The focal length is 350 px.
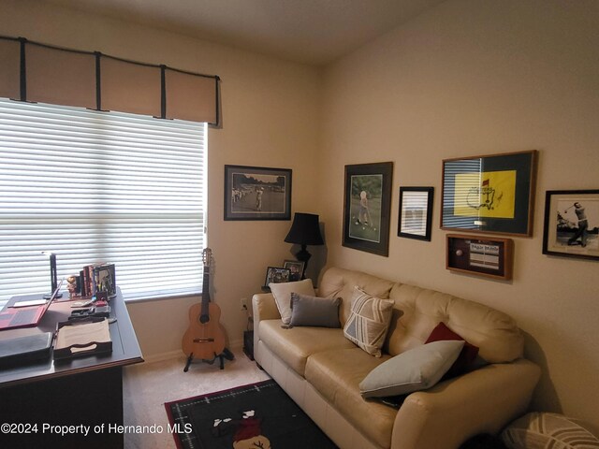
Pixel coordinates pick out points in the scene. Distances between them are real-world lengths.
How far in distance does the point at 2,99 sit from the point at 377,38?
3.03 meters

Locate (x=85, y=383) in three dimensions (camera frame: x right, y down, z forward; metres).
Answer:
(-0.97, 0.72, 1.57)

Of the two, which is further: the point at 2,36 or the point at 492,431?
the point at 2,36

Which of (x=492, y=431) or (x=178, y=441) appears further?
(x=178, y=441)

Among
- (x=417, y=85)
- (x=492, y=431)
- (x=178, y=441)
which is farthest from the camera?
(x=417, y=85)

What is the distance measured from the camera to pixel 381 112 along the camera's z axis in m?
3.06

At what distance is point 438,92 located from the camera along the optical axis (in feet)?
8.34

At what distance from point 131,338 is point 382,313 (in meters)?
1.58

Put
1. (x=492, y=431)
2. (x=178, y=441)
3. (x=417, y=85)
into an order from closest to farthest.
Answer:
(x=492, y=431)
(x=178, y=441)
(x=417, y=85)

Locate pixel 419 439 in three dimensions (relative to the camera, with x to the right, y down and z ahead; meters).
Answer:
(0.53, 0.95, 1.53)

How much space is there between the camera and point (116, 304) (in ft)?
7.89

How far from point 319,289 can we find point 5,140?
2.80 meters

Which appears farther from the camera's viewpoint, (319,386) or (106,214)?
(106,214)

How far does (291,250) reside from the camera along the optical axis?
383 cm

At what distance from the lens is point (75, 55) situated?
106 inches

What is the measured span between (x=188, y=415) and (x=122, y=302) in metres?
0.91

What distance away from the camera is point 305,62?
3.68m

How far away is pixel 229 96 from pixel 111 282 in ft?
6.50

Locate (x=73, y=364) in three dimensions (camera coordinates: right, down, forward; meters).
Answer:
(-1.00, 0.62, 1.53)

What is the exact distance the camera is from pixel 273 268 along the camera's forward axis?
3564 millimetres

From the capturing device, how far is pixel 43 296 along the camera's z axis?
2488 mm

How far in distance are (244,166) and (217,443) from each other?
236 centimetres

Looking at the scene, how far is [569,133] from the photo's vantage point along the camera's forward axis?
1.84 meters
